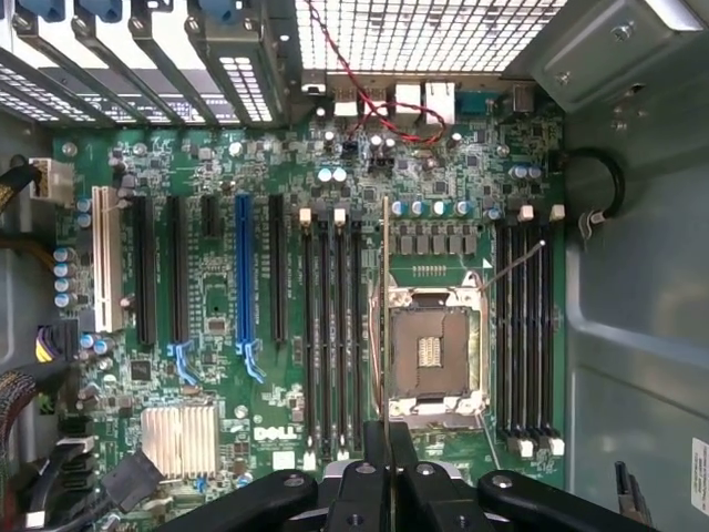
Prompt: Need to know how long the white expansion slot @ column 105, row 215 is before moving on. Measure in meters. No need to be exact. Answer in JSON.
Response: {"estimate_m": 0.09}

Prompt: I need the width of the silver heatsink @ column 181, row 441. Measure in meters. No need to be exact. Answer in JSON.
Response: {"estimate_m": 0.05}

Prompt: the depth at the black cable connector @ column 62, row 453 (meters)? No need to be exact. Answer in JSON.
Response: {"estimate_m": 0.26}

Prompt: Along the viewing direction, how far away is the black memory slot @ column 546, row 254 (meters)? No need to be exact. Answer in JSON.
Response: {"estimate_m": 0.28}

